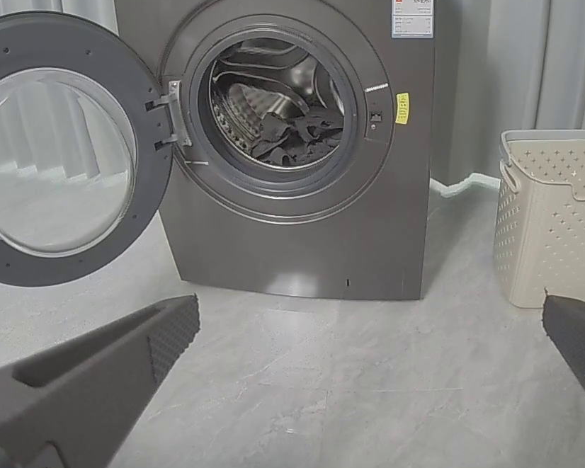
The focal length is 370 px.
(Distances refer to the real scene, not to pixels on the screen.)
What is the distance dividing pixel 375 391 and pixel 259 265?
0.363m

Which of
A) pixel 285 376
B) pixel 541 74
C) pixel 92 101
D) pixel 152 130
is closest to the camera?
pixel 92 101

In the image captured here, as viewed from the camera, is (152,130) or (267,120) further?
(267,120)

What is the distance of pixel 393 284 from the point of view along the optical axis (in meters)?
0.818

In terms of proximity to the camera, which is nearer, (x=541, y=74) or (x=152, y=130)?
(x=152, y=130)

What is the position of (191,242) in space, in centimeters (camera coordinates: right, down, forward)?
(-23.4, 2.5, 88.4)

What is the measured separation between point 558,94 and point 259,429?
1230 mm

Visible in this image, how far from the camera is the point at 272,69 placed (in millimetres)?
863

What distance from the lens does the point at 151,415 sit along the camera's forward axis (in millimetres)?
711

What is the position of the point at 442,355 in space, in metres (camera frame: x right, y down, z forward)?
(0.293, 0.264, 0.734)

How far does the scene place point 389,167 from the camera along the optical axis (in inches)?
25.31

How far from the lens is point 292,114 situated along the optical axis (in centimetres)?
90.6

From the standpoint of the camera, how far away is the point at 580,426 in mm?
533

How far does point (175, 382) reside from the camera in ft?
2.523

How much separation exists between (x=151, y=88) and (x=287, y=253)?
43.6cm

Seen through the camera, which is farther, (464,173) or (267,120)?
(464,173)

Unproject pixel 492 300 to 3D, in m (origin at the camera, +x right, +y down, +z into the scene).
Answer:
(0.457, 0.180, 0.810)

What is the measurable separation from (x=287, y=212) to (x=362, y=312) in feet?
0.981

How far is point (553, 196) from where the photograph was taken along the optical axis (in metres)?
0.575

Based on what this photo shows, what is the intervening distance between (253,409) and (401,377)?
282 mm

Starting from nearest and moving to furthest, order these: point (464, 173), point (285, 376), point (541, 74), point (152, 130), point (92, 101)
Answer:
point (92, 101), point (152, 130), point (285, 376), point (541, 74), point (464, 173)

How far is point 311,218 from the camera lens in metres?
0.754

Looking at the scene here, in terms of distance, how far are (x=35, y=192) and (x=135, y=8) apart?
124.1 centimetres
